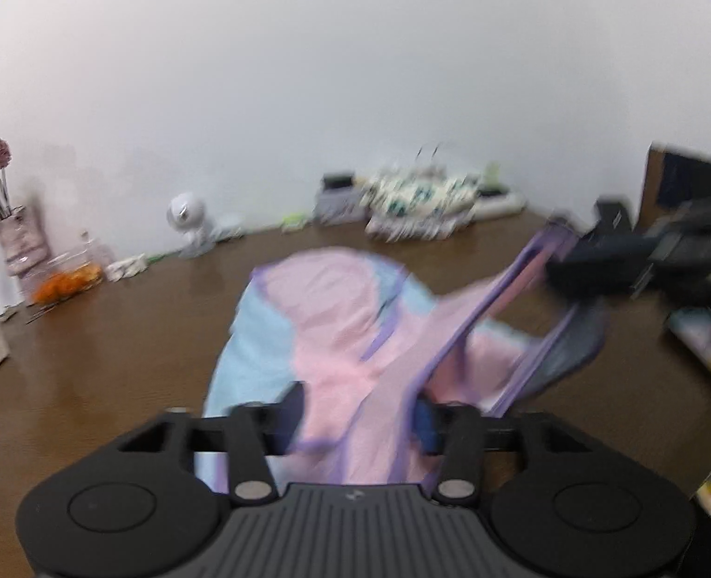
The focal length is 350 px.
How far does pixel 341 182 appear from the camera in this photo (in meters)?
0.746

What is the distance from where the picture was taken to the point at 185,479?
59mm

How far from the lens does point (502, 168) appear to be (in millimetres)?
855

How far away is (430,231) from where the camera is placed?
1.931 ft

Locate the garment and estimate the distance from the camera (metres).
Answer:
(329,324), 0.377 metres

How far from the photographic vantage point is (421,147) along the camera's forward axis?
79.6cm

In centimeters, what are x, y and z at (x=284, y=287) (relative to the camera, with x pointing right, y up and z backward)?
(-9.8, 0.3, -47.6)

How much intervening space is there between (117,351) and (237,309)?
0.178 meters

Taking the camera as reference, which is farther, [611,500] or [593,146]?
[593,146]

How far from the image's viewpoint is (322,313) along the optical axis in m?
0.398

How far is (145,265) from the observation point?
65.4 centimetres

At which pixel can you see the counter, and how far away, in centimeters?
[125, 343], 38.9 centimeters

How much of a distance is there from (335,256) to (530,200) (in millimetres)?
694

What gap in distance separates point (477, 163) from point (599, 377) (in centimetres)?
72.8

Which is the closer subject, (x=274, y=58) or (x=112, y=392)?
(x=112, y=392)

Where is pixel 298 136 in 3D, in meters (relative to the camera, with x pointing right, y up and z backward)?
(-0.128, 0.348, -0.733)

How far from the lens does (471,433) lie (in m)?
0.081

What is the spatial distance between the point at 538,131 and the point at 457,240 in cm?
56.5

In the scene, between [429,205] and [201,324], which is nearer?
[201,324]
